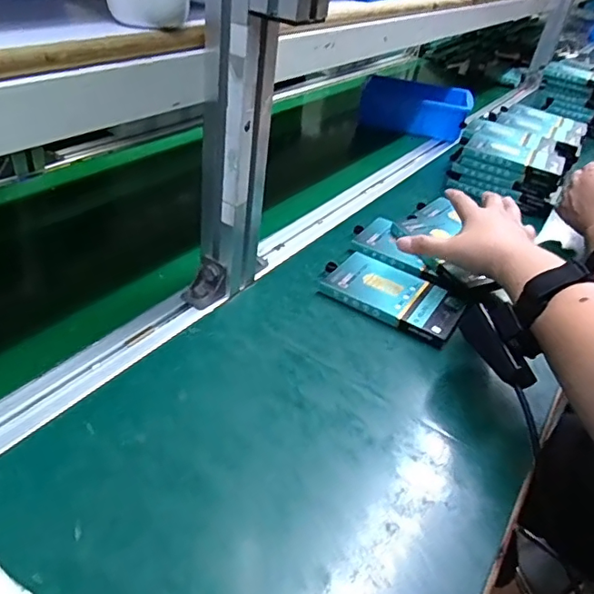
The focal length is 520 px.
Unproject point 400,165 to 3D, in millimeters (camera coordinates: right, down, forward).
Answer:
(169, -216, 849)

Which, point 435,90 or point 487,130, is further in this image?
point 435,90

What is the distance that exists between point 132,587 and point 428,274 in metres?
0.409

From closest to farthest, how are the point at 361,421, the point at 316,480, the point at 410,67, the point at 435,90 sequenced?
1. the point at 316,480
2. the point at 361,421
3. the point at 435,90
4. the point at 410,67

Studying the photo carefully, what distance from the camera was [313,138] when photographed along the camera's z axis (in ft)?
4.274

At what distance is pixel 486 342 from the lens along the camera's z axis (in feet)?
1.366

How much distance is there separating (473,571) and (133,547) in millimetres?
206

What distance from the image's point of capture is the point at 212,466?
0.360 m

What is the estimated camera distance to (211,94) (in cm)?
41.0

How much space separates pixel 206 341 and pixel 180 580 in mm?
207

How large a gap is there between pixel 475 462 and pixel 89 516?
0.901ft

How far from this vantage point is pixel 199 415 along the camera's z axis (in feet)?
1.295

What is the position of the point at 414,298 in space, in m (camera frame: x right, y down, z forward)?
(0.119, 0.001, 0.521)

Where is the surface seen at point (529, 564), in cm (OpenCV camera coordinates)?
(48.6, 55.7, 107.7)

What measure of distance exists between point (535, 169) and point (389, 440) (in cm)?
50.3

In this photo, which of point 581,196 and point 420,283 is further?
point 581,196

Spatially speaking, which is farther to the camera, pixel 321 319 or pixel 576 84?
pixel 576 84

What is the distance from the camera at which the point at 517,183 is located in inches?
28.88

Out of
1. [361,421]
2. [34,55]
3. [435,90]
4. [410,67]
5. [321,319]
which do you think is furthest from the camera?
[410,67]

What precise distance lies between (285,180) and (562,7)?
767 mm

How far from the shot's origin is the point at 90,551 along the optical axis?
0.303 metres

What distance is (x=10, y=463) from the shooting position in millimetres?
339

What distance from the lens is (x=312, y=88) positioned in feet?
3.916
